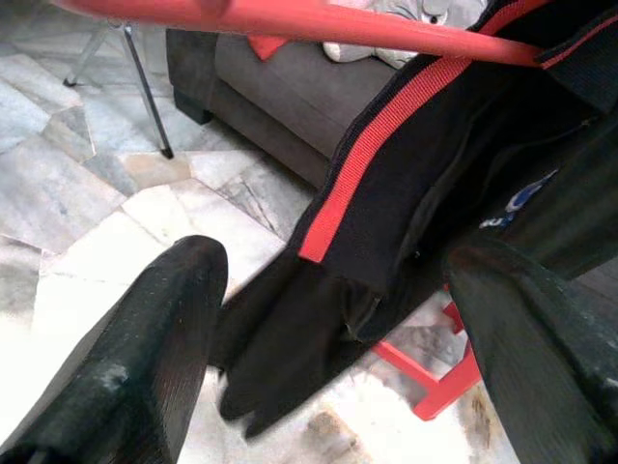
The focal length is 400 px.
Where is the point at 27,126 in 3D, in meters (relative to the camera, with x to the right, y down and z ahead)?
(-0.741, -0.275, 1.000)

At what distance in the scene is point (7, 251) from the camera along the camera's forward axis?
31.35 inches

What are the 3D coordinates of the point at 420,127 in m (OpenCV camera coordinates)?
(0.044, -0.043, 0.158)

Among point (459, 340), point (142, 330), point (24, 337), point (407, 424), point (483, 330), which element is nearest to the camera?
point (142, 330)

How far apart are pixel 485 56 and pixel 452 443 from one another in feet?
3.246

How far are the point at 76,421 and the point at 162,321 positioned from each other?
0.058 feet

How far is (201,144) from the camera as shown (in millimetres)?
1190

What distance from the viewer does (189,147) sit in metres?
1.164

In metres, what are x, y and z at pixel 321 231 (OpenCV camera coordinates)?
(0.004, 0.000, 0.166)

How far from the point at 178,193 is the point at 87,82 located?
50.9 cm

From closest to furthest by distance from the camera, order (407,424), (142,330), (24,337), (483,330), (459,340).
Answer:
(142,330) < (483,330) < (24,337) < (407,424) < (459,340)

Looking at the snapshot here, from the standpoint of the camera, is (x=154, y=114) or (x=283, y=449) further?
(x=154, y=114)

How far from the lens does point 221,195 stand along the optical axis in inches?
42.91

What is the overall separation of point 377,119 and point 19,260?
905 millimetres

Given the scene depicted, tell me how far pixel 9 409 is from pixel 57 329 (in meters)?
0.147

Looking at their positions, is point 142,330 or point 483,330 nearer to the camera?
point 142,330

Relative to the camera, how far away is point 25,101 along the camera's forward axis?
1048mm

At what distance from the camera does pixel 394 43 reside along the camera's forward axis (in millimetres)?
128

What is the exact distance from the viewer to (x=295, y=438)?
783 millimetres

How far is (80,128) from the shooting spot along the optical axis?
1.057 meters

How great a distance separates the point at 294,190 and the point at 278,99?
0.300 m

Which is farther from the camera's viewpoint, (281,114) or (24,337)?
(281,114)

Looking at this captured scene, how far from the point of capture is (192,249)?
85mm
